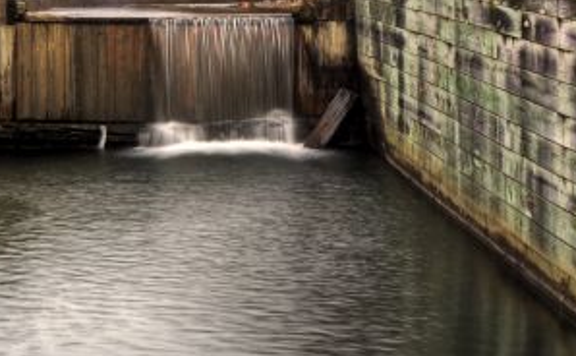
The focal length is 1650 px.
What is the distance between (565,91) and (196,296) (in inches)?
214

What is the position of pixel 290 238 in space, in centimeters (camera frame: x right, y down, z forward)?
(5, 95, 2561)

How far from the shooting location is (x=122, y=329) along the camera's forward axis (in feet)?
64.5

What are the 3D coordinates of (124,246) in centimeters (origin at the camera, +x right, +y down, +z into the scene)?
(-247, 104, 2492)

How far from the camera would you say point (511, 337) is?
19795 millimetres

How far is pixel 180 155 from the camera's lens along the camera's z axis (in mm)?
34184

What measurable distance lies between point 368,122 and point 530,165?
13119 millimetres

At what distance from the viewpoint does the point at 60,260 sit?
78.7 feet

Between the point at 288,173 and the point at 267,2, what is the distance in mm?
11537

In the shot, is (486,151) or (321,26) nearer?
(486,151)

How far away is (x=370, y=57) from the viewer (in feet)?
112

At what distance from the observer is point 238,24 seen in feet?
119

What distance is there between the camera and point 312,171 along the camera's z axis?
32231 mm

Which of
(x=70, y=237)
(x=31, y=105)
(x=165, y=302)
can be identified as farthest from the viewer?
(x=31, y=105)

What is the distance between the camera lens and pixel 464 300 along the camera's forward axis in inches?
856

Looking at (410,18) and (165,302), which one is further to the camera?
(410,18)

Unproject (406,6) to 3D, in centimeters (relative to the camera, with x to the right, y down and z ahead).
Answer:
(217, -312, 3019)

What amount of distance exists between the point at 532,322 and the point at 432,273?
10.2 ft

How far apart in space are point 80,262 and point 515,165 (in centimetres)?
638

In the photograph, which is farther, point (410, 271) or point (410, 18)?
point (410, 18)

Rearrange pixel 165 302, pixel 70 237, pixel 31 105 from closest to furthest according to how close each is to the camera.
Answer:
pixel 165 302, pixel 70 237, pixel 31 105

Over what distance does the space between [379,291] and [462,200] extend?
14.3 ft

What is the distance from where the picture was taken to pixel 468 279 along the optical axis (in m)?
22.9
